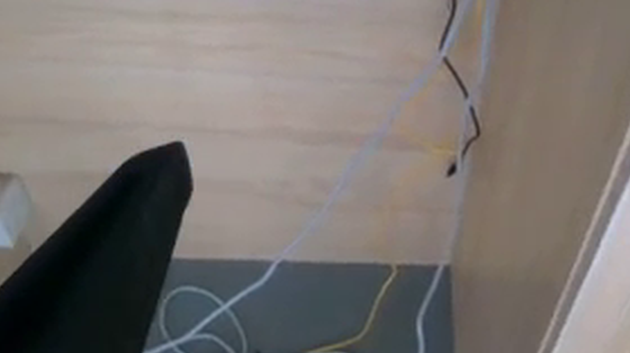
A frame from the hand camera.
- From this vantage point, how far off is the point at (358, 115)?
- roughly 1070 millimeters
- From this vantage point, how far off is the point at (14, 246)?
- roughly 1285 millimeters
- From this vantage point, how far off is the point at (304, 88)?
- roughly 1043 millimeters
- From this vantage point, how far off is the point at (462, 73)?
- roughly 988 millimeters
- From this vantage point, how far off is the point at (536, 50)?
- roughly 688 millimeters
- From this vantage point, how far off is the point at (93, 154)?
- roughly 1166 millimeters
